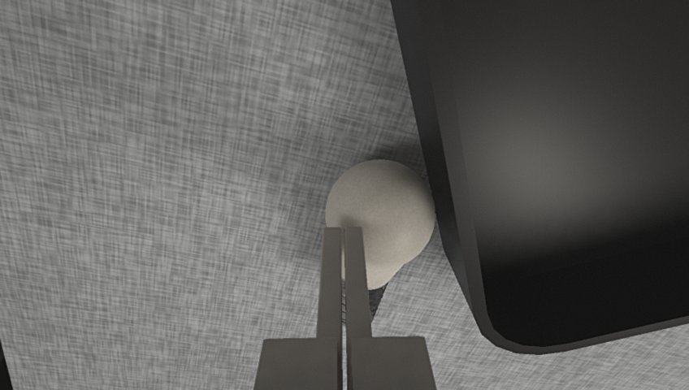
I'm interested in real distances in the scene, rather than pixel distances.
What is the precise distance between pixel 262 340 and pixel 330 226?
0.114m

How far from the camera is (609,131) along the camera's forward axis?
15.5 cm

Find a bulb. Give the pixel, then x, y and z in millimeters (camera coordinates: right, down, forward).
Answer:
(383,219), at (13, 8, 126)

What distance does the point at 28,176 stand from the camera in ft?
0.507

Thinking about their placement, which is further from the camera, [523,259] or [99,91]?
[523,259]

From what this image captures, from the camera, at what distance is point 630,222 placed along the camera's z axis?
0.180 m

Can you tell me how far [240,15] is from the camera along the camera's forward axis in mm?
128

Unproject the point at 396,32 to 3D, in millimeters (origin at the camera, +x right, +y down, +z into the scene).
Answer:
(19, -59, 133)

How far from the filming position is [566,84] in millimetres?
143

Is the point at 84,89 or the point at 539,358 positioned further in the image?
the point at 539,358

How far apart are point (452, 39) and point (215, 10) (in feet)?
0.277

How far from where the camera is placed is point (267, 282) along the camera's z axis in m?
0.192

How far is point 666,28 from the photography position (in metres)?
0.135

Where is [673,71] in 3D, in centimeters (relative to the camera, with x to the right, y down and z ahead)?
(12.8, -4.8, 14.3)

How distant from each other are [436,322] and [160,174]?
16.7cm

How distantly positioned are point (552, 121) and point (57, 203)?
0.706ft

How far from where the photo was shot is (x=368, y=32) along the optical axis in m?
0.133

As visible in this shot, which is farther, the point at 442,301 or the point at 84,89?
the point at 442,301
